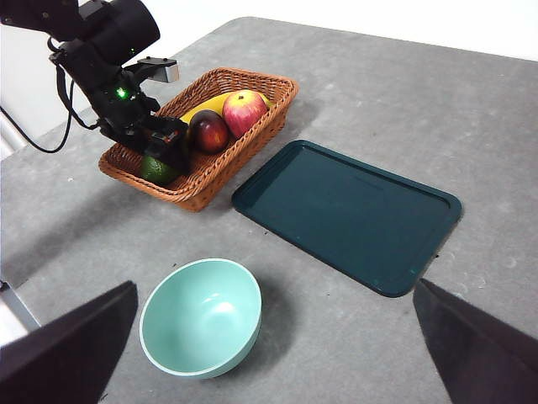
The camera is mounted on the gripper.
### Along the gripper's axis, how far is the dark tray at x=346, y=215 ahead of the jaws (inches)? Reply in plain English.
The fingertips would draw level with the dark tray at x=346, y=215 after a forward move of 13.2 in.

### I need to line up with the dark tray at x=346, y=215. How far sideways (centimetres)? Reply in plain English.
Lining my fingers up with the dark tray at x=346, y=215 takes a sideways move of 9.0 cm to the right.

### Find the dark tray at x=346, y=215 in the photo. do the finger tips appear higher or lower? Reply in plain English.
In the photo, the finger tips appear lower than the dark tray at x=346, y=215.

